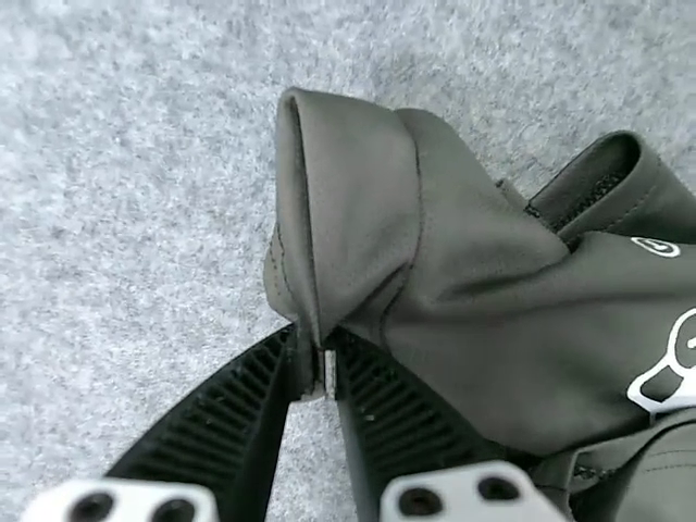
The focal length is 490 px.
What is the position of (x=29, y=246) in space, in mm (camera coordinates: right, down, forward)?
(-101, -3, 164)

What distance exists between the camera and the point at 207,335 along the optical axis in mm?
178

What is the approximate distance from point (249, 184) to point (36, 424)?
0.12 m

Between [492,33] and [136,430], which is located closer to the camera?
[492,33]

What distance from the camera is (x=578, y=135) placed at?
0.16 m

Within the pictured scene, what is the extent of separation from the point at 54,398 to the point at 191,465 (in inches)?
5.05

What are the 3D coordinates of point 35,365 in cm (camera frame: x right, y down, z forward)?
(-10.7, 4.0, 17.8)

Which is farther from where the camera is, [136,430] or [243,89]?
[136,430]

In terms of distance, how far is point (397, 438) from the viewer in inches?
3.49

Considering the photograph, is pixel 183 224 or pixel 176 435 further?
pixel 183 224

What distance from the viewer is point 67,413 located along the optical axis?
7.26 inches

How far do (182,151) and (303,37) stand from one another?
52 mm

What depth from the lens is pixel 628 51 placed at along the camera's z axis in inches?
6.16

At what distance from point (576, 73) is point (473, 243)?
0.06 m

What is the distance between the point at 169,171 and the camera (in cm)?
16.0

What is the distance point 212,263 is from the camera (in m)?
0.17

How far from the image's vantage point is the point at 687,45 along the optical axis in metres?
0.16
